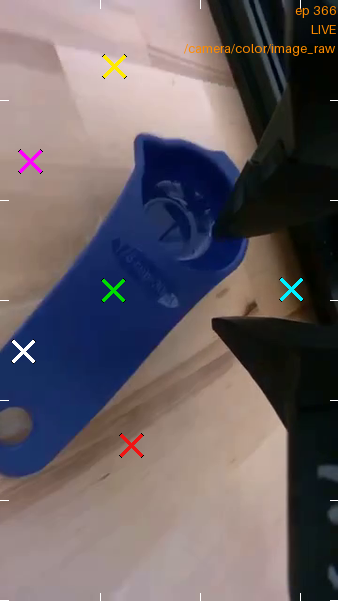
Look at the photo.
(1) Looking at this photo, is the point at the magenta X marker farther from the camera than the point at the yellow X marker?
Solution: nope
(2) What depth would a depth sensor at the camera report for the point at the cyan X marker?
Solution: The point at the cyan X marker sits about 18.1 centimetres away.
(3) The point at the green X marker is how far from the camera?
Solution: Somewhere near 9.3 centimetres.
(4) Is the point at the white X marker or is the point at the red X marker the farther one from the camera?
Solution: That would be the point at the red X marker.
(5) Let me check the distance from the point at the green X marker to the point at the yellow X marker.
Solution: ~11.5 centimetres
